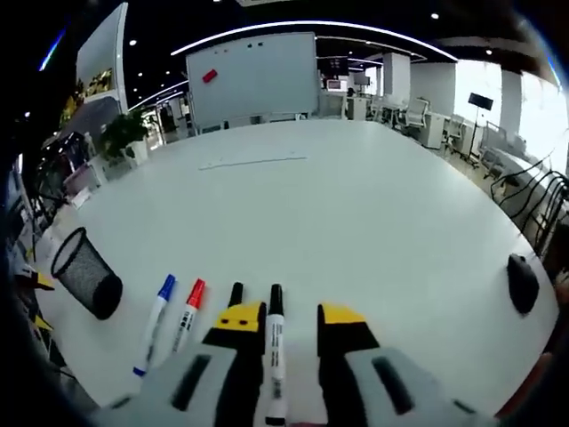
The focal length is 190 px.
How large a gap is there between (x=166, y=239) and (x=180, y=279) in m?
0.093

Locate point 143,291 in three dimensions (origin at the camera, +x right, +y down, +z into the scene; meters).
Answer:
(-0.190, 0.098, 0.164)

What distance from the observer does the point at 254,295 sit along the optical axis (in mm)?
169

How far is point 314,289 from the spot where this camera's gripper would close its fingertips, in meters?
0.048

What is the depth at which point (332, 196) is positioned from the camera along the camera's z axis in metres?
0.299

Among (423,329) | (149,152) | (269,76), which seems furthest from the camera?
(269,76)

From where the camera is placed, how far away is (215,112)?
1092 millimetres

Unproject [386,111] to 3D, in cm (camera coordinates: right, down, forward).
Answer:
(211.6, -234.6, 345.5)

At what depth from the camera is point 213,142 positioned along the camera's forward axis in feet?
2.245

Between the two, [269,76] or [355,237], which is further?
[269,76]

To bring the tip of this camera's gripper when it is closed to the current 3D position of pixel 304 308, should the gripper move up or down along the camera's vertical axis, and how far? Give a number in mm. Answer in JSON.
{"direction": "down", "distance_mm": 31}

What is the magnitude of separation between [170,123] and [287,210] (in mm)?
6068

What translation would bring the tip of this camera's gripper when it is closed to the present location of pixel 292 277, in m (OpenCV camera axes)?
(-0.013, 0.010, 0.058)

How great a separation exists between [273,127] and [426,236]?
2.511 ft

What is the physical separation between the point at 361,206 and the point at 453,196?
226 mm

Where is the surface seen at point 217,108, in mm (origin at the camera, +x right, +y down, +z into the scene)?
(-533, -735, 1073)

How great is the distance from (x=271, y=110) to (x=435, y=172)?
106.8cm

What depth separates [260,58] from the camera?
0.871 meters

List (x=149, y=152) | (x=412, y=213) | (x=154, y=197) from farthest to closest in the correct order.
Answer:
(x=149, y=152), (x=154, y=197), (x=412, y=213)

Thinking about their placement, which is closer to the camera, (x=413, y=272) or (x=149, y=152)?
(x=413, y=272)

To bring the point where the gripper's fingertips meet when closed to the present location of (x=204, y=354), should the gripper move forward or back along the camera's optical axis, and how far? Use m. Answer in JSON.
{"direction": "back", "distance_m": 0.082}

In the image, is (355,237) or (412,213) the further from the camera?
(412,213)

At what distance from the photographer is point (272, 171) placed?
0.392 meters

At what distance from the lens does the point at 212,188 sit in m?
0.356

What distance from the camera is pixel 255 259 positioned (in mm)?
207

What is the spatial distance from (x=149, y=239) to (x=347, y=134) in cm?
66.1

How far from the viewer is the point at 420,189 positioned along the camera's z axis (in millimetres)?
301
